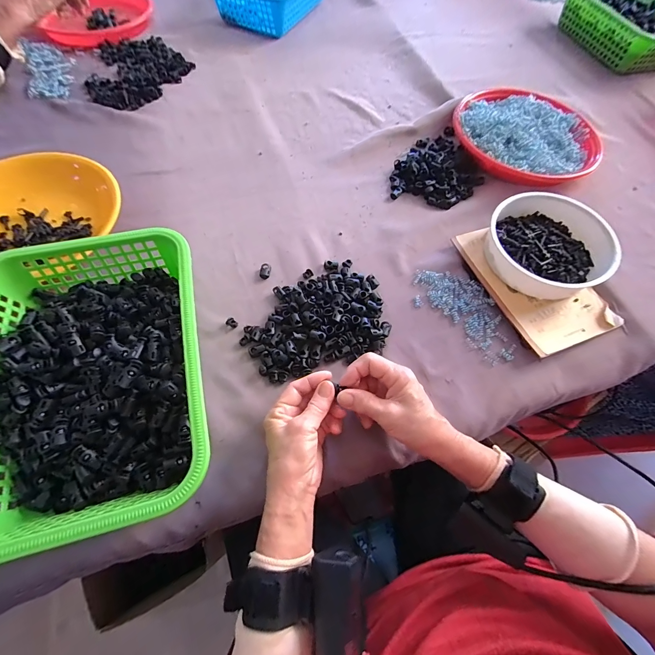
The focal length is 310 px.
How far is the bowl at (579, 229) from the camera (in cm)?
44.9
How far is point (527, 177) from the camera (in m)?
0.537
